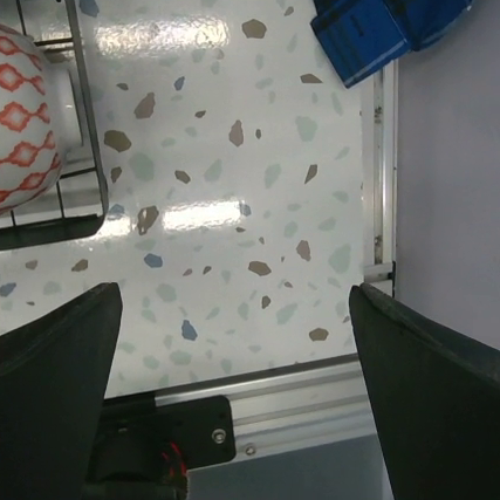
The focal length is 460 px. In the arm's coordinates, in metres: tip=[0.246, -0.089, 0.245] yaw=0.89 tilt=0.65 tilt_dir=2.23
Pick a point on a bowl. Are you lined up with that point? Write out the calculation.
Bowl: at (11, 102)
Where the gripper would land if it went straight down: (185, 185)
Error right in the picture ~ -0.097 m
Error up in the picture ~ 0.062 m
Picture right, in the arm's axes = (cos(yaw), sin(yaw)) = (cos(0.89), sin(0.89)) = (0.629, 0.777)
Picture up, in the arm's axes = (-sin(yaw), cos(yaw)) = (-0.777, 0.629)
Move = error right * picture right + error up * picture up = -0.097 * (0.629, 0.777) + 0.062 * (-0.777, 0.629) = (-0.109, -0.036) m
Target = tip + move = (0.246, -0.089) + (-0.109, -0.036) = (0.137, -0.125) m
Length of the move = sqrt((-0.109)**2 + (-0.036)**2) = 0.115 m
Lined up (within 0.02 m)? 0.115 >= 0.02, so no
